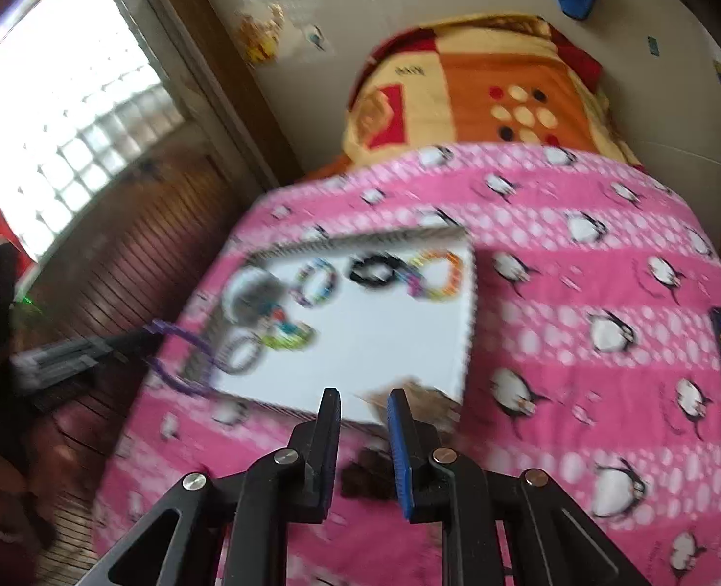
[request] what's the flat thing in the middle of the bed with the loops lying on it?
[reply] a white tray or board
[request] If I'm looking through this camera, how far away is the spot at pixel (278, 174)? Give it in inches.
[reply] 31.7 inches
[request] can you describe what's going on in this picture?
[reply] a black gripper is reaching over a bed with a pink penguin-print sheet, where a white tray holds several colourful bands and a few scrunchie-like items. another gripper on the left is holding a purple loop near the tray. a yellow, orange and red cloth is bunched up at the far end by the wall, and a bright window is on the left.
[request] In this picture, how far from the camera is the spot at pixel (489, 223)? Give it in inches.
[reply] 13.3 inches
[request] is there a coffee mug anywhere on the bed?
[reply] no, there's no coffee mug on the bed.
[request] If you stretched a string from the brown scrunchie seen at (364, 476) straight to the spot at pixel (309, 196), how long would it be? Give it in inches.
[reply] 18.9 inches
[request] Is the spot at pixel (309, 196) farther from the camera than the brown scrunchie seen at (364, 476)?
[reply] yes
